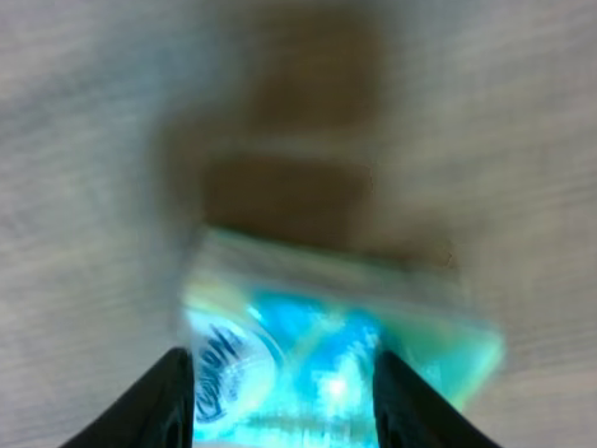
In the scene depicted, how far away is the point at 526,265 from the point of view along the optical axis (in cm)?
11.8

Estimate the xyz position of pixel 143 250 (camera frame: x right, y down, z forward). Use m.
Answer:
(-0.042, 0.007, 0.111)

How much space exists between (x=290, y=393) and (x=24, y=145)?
91 millimetres

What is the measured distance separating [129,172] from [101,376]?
0.229 ft

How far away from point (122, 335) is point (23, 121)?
0.213 ft

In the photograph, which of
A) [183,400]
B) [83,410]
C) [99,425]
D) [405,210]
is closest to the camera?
[99,425]

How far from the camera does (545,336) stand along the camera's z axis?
13.0 centimetres

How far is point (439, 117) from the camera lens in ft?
0.328

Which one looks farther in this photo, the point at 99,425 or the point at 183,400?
the point at 183,400

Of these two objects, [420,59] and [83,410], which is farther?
[83,410]

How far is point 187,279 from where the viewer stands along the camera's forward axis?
114mm

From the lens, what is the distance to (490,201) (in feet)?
0.359

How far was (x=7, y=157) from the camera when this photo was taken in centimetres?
9.9

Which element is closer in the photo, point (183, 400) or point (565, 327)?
point (183, 400)

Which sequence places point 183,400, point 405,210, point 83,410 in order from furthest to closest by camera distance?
point 83,410
point 405,210
point 183,400

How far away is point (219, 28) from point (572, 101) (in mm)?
85

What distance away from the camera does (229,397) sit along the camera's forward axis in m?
0.109

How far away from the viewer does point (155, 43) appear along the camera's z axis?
91mm

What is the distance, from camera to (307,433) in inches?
4.56

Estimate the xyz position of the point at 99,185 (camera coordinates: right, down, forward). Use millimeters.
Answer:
(-50, -10, 103)

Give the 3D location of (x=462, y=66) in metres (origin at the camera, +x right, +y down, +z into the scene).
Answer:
(0.038, -0.036, 0.095)

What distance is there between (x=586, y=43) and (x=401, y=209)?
5.6 cm

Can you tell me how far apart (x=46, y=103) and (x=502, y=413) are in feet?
0.551
